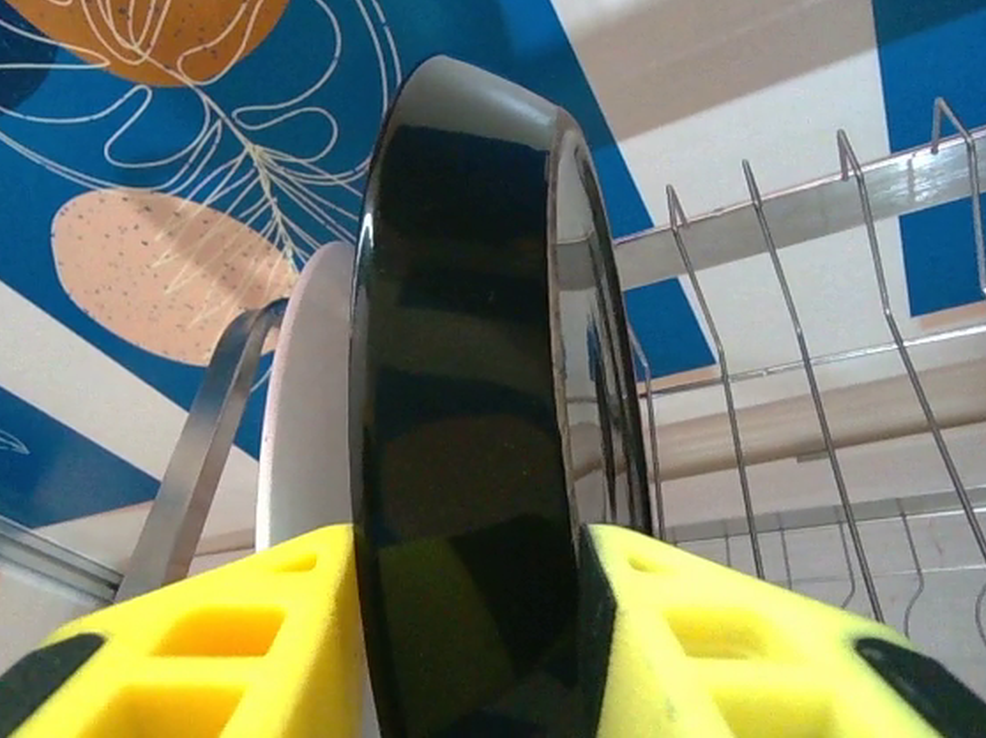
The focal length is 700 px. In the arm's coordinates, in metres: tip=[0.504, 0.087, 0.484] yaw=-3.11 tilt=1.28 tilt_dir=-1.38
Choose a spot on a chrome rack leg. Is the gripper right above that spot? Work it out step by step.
Chrome rack leg: pixel (674, 221)
Where the gripper would land: (478, 562)
Offset right in the image: about 0.032 m
Offset up in the image: about 0.178 m
Image right, in the arm's axes = (cos(yaw), sin(yaw)) = (cos(-3.11), sin(-3.11)) = (-1.000, -0.032)
Image up, in the arm's axes = (-sin(yaw), cos(yaw)) = (0.032, -1.000)
Move = offset right * image right + offset up * image up = 0.032 * (-1.000, -0.032) + 0.178 * (0.032, -1.000) = (-0.026, -0.179) m
New position = tip + move = (0.504, 0.087) + (-0.026, -0.179) = (0.478, -0.092) m
Length of the move = sqrt((-0.026)^2 + (-0.179)^2) = 0.181 m
Lined up (within 0.02 m)? 0.181 >= 0.02, so no
